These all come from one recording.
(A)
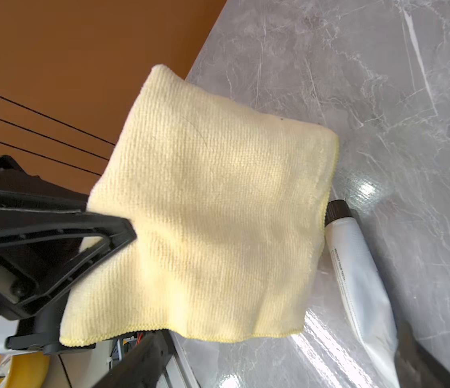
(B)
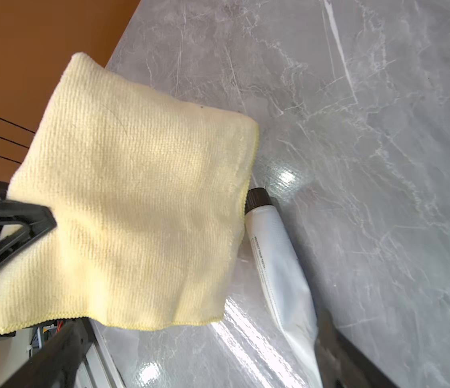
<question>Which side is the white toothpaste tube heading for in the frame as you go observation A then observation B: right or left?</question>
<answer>Left</answer>
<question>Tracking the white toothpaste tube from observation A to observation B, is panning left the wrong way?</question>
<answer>No</answer>
